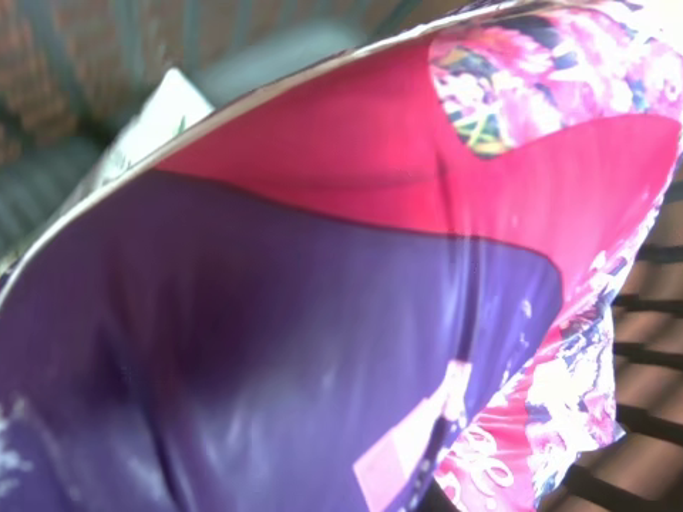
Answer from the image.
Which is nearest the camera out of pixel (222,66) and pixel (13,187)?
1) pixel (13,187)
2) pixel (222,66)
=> 1)
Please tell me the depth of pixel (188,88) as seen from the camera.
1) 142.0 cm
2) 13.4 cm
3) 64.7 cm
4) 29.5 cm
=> 4)
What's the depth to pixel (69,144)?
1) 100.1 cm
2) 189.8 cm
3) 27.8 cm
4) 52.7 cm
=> 3)
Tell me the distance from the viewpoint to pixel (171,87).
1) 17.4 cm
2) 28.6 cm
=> 2)
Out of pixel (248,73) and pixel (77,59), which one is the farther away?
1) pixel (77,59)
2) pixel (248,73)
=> 2)
